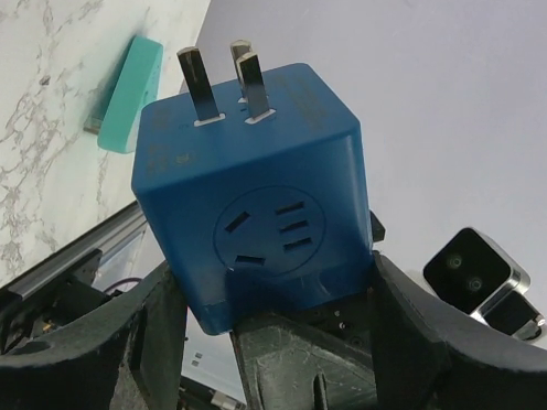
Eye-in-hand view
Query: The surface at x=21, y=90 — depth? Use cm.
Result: 35.1 cm
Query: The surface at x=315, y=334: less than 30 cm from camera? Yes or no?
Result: Yes
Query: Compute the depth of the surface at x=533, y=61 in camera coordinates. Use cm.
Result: 68.9 cm
